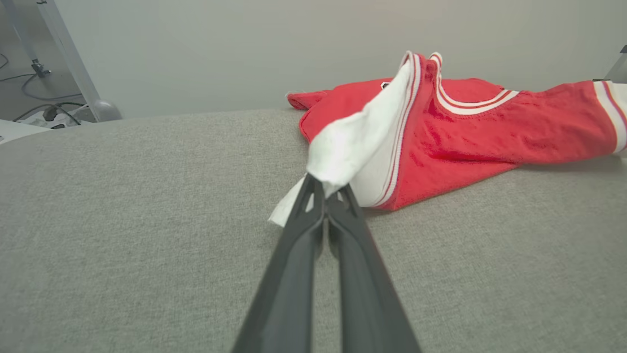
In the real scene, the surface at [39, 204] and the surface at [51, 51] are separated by 1.351 metres, point to point.
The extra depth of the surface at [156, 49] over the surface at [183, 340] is 0.279 metres.
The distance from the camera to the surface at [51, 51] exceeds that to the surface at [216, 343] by 0.917 metres.
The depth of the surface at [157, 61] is 0.438 metres.
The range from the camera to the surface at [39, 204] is 0.199 metres.
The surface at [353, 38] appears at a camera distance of 0.457 metres.
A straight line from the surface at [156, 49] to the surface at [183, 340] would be 0.444 metres long.
